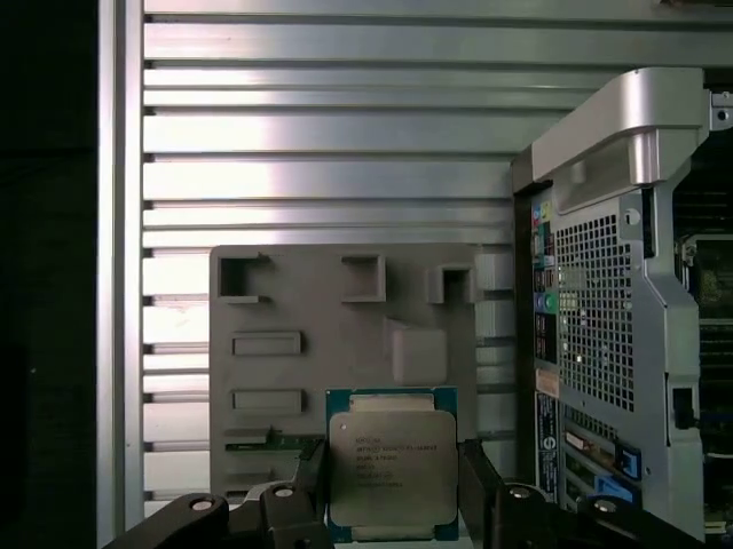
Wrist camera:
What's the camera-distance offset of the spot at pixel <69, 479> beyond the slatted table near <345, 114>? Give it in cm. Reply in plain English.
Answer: 77.5 centimeters more distance.
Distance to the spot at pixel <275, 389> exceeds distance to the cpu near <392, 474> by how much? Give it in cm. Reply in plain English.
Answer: The spot at pixel <275, 389> sits 21.5 centimeters further back.
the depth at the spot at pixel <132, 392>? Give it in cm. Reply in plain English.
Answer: Depth: 36.8 centimeters.
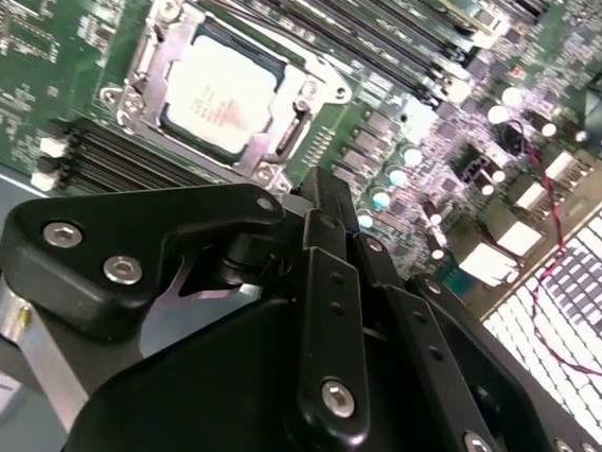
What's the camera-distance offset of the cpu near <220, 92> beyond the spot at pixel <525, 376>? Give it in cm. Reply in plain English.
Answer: 8.8 centimeters more distance.
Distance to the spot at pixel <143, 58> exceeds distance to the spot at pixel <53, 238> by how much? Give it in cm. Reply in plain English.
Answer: The spot at pixel <143, 58> sits 11.2 centimeters further back.
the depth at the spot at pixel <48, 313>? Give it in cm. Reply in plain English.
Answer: Depth: 7.1 centimeters.
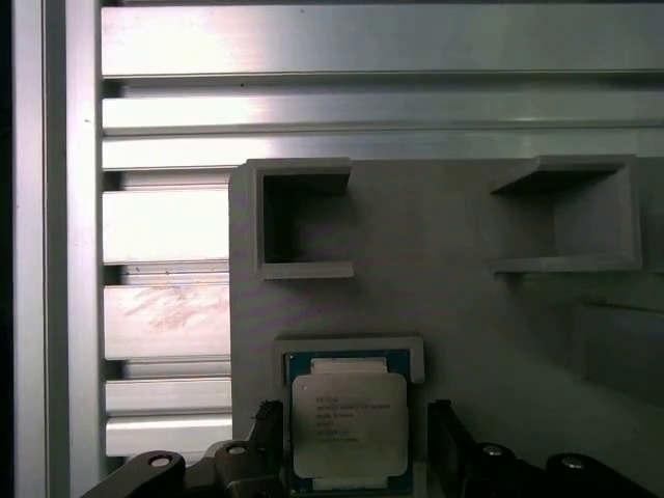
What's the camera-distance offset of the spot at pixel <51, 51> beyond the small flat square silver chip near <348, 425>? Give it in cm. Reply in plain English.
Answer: 2.3 centimeters more distance.
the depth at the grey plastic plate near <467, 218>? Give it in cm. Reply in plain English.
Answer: Depth: 17.0 centimeters.
